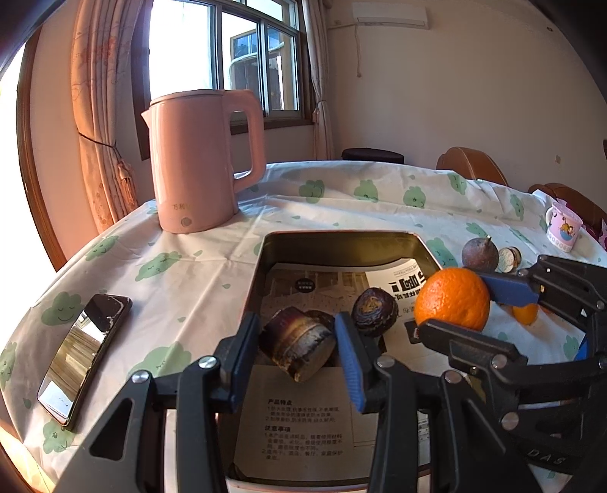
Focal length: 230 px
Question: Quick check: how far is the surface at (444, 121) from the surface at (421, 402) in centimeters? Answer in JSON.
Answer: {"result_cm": 266.1}

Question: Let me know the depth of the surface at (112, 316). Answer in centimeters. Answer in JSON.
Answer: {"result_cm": 17.3}

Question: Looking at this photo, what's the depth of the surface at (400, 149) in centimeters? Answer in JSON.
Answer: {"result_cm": 210.5}

